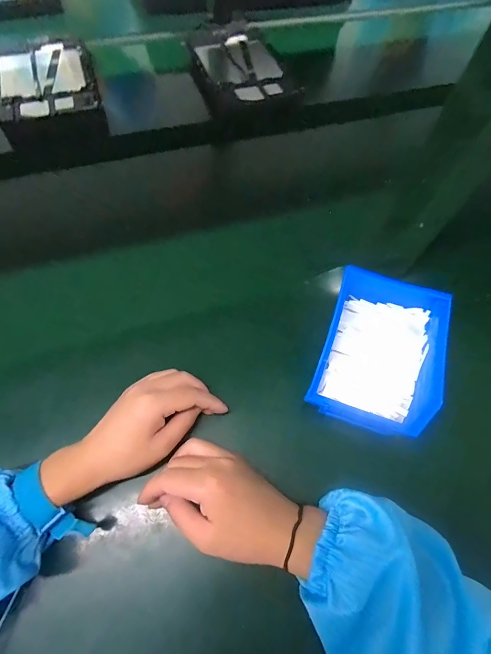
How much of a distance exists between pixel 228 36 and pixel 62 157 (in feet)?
1.316

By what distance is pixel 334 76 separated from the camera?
35.66 inches

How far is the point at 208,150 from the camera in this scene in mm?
635

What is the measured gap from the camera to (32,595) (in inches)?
10.62

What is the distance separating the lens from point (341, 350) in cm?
33.6

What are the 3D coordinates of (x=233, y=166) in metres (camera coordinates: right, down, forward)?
(-0.025, -0.328, 0.694)

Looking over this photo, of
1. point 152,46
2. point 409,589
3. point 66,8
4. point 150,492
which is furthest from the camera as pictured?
point 152,46

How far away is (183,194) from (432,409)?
1.752 ft

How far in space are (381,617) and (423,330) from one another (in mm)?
246

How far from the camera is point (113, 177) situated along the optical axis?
51.7 cm

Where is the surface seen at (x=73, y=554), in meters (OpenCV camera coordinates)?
(-0.155, 0.205, 0.290)

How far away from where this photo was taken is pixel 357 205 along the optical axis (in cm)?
75.3

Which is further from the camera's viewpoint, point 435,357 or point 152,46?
point 152,46

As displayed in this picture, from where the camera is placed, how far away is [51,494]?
25.7 centimetres

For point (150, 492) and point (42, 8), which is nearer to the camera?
point (150, 492)

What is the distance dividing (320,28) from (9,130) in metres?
0.751

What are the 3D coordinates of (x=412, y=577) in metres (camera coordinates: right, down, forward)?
(0.114, 0.172, 0.222)

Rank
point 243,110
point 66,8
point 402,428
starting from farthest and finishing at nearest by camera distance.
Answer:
point 66,8
point 243,110
point 402,428

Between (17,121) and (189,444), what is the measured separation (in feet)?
1.826

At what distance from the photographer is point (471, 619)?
0.689 ft

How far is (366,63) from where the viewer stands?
887mm

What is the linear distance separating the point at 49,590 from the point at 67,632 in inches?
1.46

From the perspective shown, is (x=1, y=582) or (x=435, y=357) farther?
(x=435, y=357)
